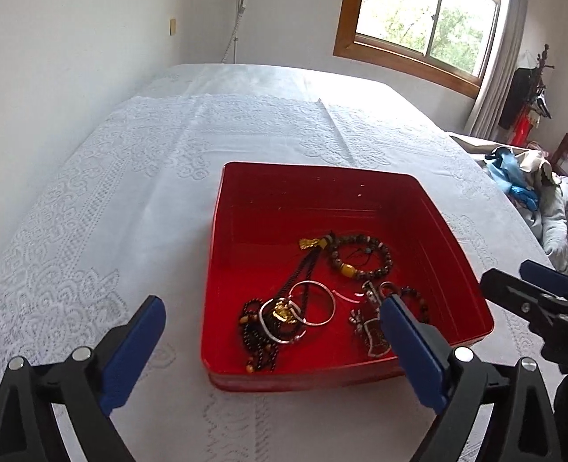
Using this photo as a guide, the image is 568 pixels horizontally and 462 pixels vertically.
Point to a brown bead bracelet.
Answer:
(386, 258)

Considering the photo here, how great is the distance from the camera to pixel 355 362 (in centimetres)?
22.2

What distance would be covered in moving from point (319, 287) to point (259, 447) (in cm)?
16.9

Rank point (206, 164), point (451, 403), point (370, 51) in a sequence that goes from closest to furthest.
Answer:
point (451, 403) < point (206, 164) < point (370, 51)

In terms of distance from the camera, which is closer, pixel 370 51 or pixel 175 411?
pixel 175 411

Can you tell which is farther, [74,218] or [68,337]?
[74,218]

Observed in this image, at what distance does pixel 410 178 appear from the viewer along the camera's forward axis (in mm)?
329

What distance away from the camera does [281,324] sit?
237mm

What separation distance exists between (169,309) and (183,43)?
5.093 ft

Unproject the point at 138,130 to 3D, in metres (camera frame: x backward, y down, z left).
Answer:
(-0.481, -0.211, 0.305)

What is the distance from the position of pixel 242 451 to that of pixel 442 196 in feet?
1.585

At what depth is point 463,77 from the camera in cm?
175.7

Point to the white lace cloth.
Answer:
(96,210)

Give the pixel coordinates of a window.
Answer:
(425, 8)

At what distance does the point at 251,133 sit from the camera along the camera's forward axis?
49.8 cm

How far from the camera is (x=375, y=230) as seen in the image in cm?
34.7

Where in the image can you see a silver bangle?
[331,311]

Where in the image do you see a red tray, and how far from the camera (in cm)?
[316, 177], 32.3 cm

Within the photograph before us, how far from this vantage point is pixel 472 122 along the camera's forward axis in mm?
1878

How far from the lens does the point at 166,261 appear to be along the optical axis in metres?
0.274

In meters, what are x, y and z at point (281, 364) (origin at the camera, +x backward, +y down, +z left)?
(-0.214, 0.116, 0.001)

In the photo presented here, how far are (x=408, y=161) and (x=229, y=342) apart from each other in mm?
482
